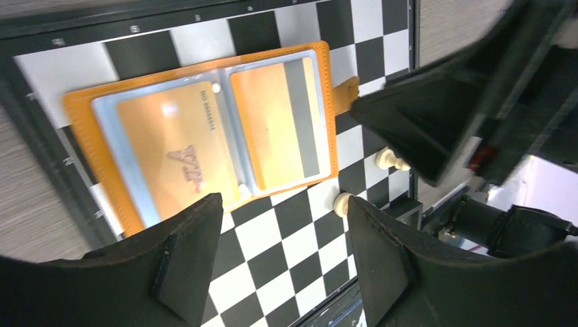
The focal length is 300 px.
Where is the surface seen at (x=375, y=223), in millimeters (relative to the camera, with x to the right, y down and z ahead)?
(31, 21, 105)

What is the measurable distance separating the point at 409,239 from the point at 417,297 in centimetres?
2.0

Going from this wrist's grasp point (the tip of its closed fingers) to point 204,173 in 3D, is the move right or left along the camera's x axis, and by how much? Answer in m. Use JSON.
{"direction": "left", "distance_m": 0.051}

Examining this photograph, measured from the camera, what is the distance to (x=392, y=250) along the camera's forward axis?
8.7cm

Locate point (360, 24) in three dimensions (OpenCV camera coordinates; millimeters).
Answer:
(59, -115, 241)

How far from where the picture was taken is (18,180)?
163 millimetres

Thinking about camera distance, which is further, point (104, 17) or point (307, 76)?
point (307, 76)

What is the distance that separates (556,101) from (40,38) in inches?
8.96

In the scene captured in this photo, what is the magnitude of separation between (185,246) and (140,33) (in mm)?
125

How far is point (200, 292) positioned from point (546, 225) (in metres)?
0.440

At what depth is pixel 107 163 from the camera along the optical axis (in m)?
0.161

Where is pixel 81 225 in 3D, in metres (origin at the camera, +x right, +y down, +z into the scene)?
(-0.120, 0.035, 0.168)

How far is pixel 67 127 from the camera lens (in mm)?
152

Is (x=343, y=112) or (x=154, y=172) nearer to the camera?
(x=154, y=172)

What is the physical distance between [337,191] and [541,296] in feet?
0.792

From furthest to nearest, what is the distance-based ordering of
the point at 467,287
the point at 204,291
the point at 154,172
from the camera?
the point at 154,172 → the point at 204,291 → the point at 467,287

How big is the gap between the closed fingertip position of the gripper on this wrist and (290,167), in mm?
69

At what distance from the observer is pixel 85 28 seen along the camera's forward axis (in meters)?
0.145

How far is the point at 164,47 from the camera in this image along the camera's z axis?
0.547 ft

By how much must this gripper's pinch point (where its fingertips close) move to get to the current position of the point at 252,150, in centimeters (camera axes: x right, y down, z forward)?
(-2.2, -2.8, 5.4)

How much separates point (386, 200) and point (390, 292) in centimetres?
25.7

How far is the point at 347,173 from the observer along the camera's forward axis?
282 millimetres

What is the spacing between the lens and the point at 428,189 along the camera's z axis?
0.414 metres

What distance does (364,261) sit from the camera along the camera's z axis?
11.9 centimetres

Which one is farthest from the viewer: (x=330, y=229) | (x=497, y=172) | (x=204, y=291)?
(x=330, y=229)

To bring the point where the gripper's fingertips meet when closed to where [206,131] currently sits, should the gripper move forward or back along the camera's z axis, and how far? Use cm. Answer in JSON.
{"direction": "forward", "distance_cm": 3.4}

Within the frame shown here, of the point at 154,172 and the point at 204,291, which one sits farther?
the point at 154,172
